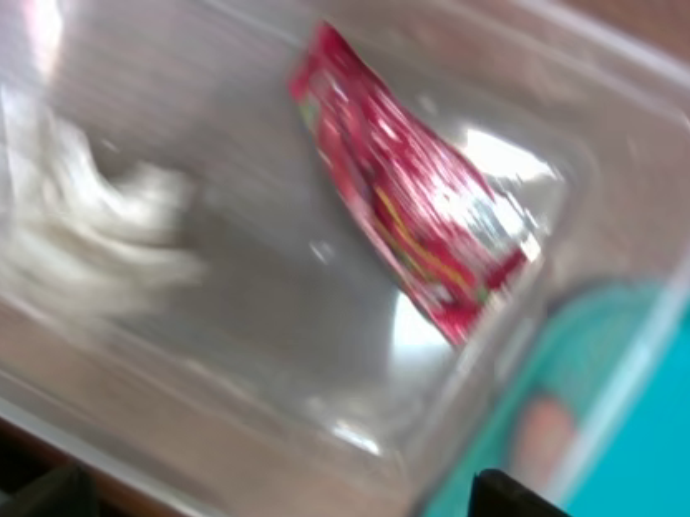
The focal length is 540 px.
fingertip plane to the red wrapper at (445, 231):
16 cm
fingertip-to-red wrapper lateral offset:
7 cm to the right
